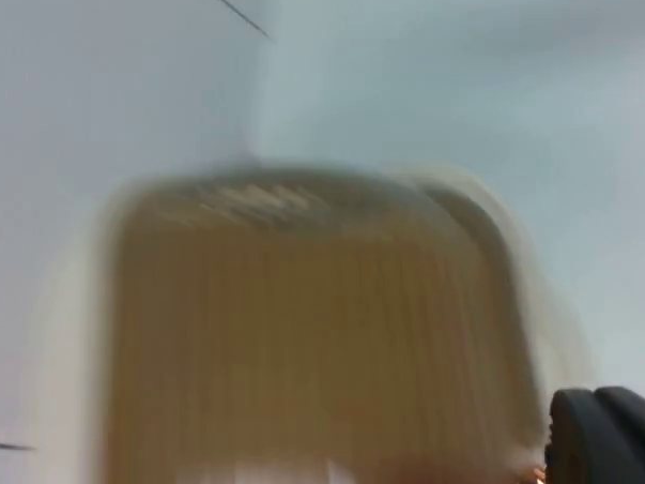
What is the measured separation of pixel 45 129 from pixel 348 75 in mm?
237

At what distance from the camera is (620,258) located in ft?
1.222

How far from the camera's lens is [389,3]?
534 mm

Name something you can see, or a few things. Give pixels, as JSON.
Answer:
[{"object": "lid", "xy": [310, 342]}, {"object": "handle", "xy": [534, 483]}]

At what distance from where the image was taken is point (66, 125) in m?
0.462

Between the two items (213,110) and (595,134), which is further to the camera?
(213,110)

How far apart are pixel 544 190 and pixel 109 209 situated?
0.307 meters

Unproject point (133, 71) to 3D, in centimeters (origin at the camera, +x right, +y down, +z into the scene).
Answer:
(-14.4, -13.0, 51.0)

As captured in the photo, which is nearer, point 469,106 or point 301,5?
point 469,106

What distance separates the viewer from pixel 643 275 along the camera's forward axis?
363mm

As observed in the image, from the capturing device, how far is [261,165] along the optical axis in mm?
587

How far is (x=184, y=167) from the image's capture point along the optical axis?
1.815 ft

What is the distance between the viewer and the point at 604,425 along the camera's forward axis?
9.9cm

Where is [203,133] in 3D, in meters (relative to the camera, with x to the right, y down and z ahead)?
(-0.103, -0.094, 0.573)

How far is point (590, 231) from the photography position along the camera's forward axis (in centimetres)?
38.7

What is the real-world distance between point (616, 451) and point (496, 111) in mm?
383

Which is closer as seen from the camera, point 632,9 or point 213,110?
point 632,9

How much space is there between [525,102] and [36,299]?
1.148ft
